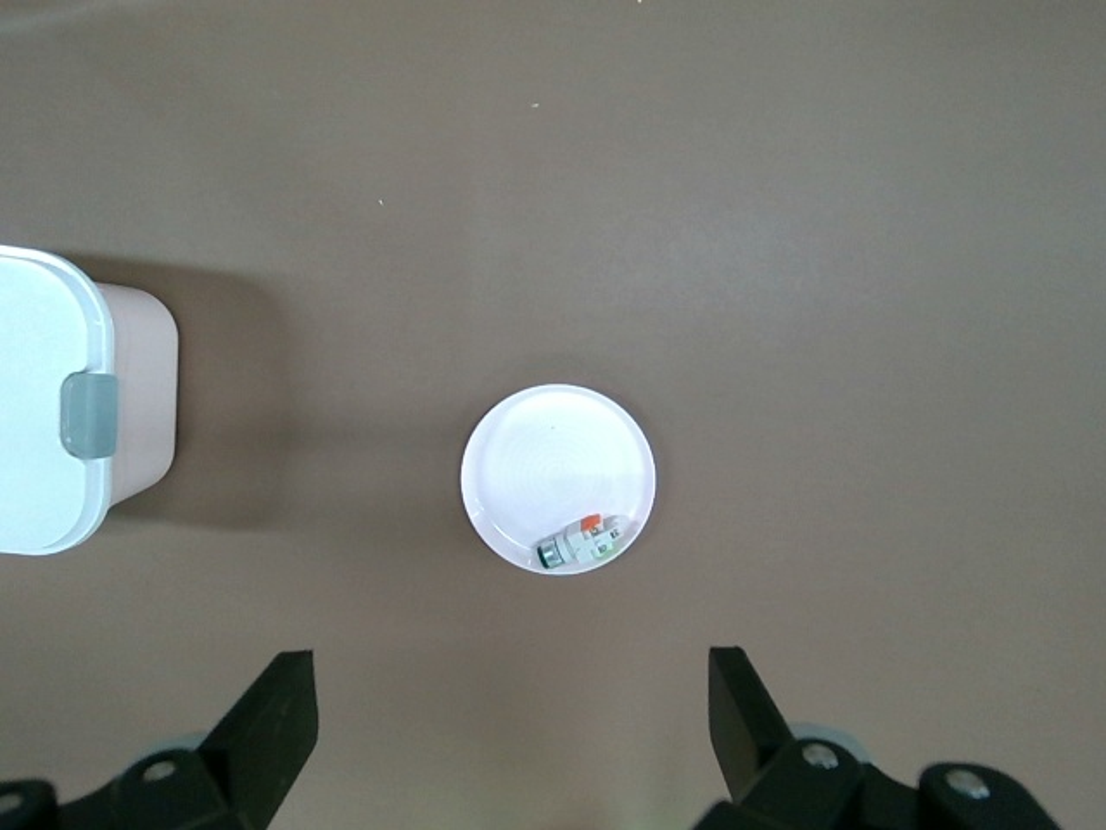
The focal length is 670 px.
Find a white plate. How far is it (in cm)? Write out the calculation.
Location: (545, 452)
Edges: (460, 479), (655, 479)
Size in the image = 655 - 460 = 195 px
Real size ≈ 18.5 cm
Depth = focal length * real size / size in the image = 670 * 18.5 / 195 = 63.6 cm
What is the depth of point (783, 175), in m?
0.605
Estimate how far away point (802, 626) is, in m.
0.657
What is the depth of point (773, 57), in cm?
59.2
